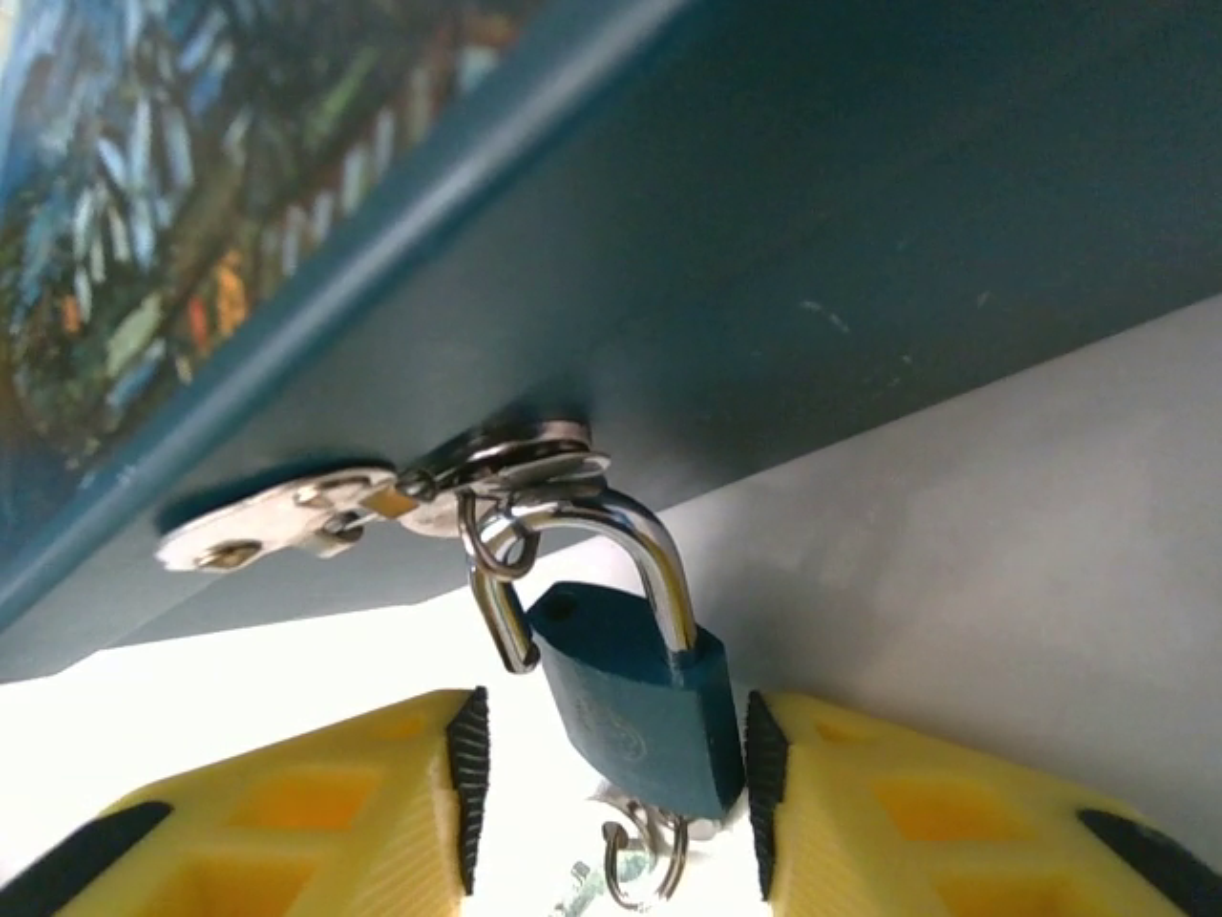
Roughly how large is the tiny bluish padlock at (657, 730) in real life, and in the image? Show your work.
Actual span ≈ 3.0 cm
Edge pixels: (610, 588), (686, 815)
Span in pixels = √((686 − 610)² + (815 − 588)²) = 239 px
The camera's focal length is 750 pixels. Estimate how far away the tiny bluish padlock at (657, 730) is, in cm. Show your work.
Depth = focal length × actual span / span in pixels = 750 × 3.0 / 239 = 9.4 cm
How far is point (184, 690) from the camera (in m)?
0.218
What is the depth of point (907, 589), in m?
0.086
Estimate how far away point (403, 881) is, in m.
0.062
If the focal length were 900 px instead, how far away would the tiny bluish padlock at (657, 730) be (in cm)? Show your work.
Depth = focal length × actual span / span in pixels = 900 × 3.0 / 239 = 11.3 cm
